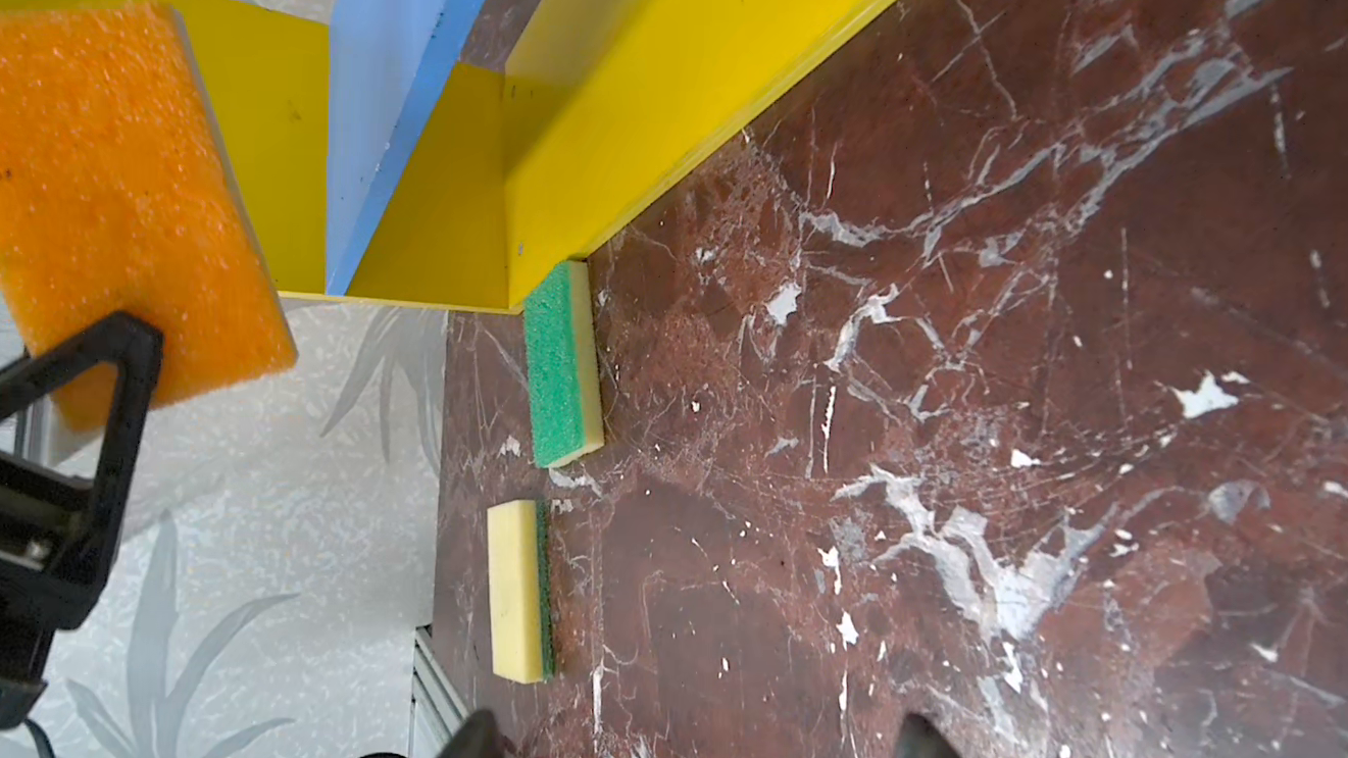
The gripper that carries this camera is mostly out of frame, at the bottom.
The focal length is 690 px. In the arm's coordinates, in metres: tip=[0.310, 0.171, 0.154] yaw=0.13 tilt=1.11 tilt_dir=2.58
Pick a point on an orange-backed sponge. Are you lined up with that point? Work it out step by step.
Orange-backed sponge: at (55, 103)
Going straight down, the gripper lands at: (1166, 607)
Offset right in the picture ≈ -0.181 m
Offset up in the picture ≈ 0.136 m
Picture right, in the arm's axes = (cos(yaw), sin(yaw)) = (cos(0.13), sin(0.13)) = (0.992, 0.130)
Picture up, in the arm's axes = (-sin(yaw), cos(yaw)) = (-0.130, 0.992)
Move = offset right × picture right + offset up × picture up = -0.181 × (0.992, 0.130) + 0.136 × (-0.130, 0.992) = (-0.197, 0.111) m
Goal = tip + move = (0.310, 0.171) + (-0.197, 0.111) = (0.113, 0.282) m
Length of the move = √((-0.197)² + 0.111²) = 0.226 m
Lined up (within 0.02 m)? 0.226 ≥ 0.02, so no
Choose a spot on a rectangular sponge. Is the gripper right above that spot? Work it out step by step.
Rectangular sponge: at (518, 545)
Going straight down, the gripper lands at: (1166, 607)
Offset right in the picture ≈ -0.405 m
Offset up in the picture ≈ -0.024 m (as if seen from straight overhead; perspective puts the point's pixel above the landing spot)
Picture right, in the arm's axes = (cos(yaw), sin(yaw)) = (cos(0.13), sin(0.13)) = (0.992, 0.130)
Picture up, in the arm's axes = (-sin(yaw), cos(yaw)) = (-0.130, 0.992)
Move = offset right × picture right + offset up × picture up = -0.405 × (0.992, 0.130) + (-0.024) × (-0.130, 0.992) = (-0.399, -0.076) m
Goal = tip + move = (0.310, 0.171) + (-0.399, -0.076) = (-0.089, 0.095) m
Length of the move = √((-0.399)² + (-0.076)²) = 0.406 m
Lined up (within 0.02 m)? 0.406 ≥ 0.02, so no
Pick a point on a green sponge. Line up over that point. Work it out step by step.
Green sponge: at (565, 405)
Going straight down, the gripper lands at: (1166, 607)
Offset right in the picture ≈ -0.323 m
Offset up in the picture ≈ 0.065 m
Picture right, in the arm's axes = (cos(yaw), sin(yaw)) = (cos(0.13), sin(0.13)) = (0.992, 0.130)
Picture up, in the arm's axes = (-sin(yaw), cos(yaw)) = (-0.130, 0.992)
Move = offset right × picture right + offset up × picture up = -0.323 × (0.992, 0.130) + 0.065 × (-0.130, 0.992) = (-0.329, 0.022) m
Goal = tip + move = (0.310, 0.171) + (-0.329, 0.022) = (-0.019, 0.193) m
Length of the move = √((-0.329)² + 0.022²) = 0.330 m
Already lined up (within 0.02 m)? 0.330 ≥ 0.02, so no
